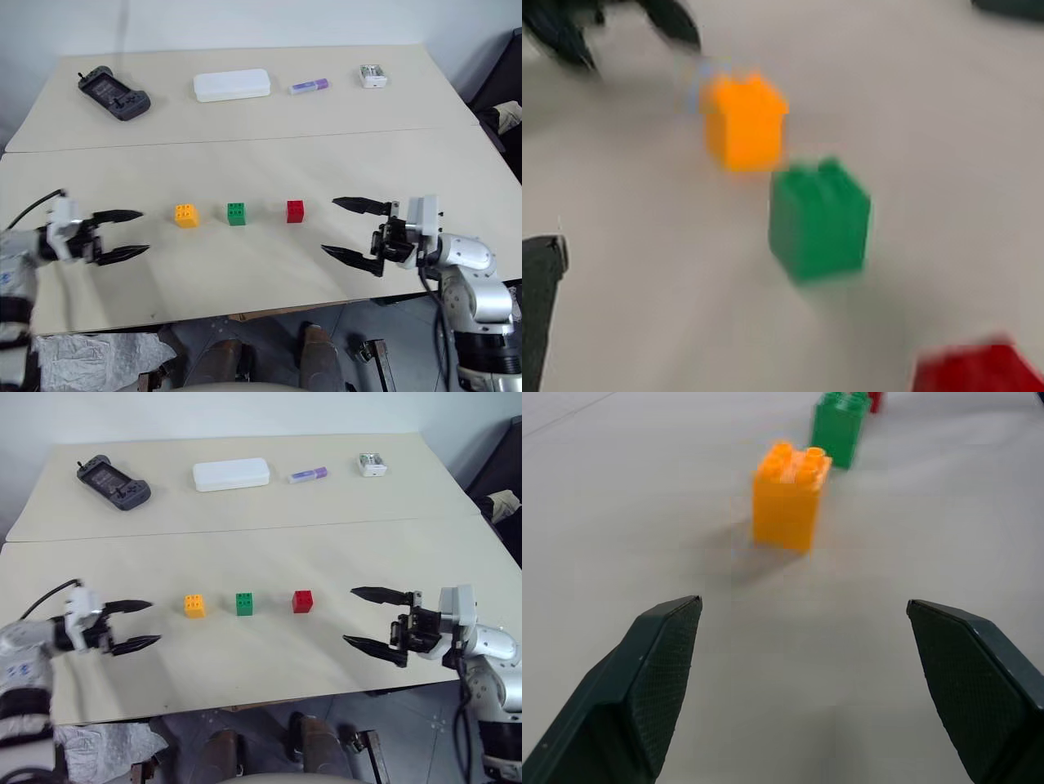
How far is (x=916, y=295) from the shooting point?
0.29 metres

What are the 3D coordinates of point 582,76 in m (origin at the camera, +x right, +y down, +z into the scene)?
(-0.132, -0.079, 0.469)

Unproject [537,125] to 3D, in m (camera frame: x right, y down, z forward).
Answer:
(-0.142, -0.041, 0.412)

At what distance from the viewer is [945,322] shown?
0.916ft

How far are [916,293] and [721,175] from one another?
4.97 inches

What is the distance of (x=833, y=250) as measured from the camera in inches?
11.50

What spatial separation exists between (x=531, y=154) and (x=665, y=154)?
72 millimetres

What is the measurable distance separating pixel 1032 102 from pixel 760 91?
0.20m

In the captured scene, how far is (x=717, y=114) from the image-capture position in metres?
0.37

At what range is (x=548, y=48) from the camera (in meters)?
0.42

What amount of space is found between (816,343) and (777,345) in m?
0.01

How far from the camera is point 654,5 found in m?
0.45

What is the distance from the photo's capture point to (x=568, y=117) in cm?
42.0

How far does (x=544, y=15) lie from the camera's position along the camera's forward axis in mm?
412

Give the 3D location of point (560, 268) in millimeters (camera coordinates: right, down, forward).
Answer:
(-31, 10, 101)

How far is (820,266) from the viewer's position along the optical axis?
0.967 feet
